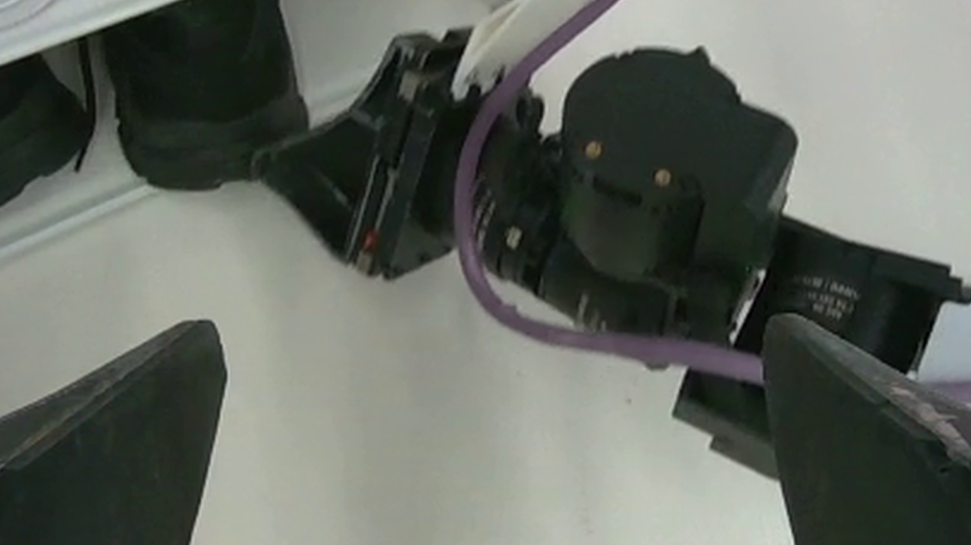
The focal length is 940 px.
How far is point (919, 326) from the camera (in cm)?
29.7
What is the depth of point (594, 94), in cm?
28.2
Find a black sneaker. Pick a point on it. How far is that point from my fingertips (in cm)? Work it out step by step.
Where the fingertips would meet: pixel (488, 336), depth ≈ 14.9 cm
Black sneaker: pixel (204, 72), depth ≈ 42.3 cm
Ahead = object depth - fingertip depth = 42.3 - 14.9 = 27.4 cm
Right of the fingertips ≈ -13.3 cm
Down from the fingertips ≈ -8.4 cm
Straight-line distance = sqrt(ahead^2 + right^2 + down^2) = sqrt(27.4^2 + (-13.3)^2 + (-8.4)^2) = 31.6 cm
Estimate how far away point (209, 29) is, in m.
0.416
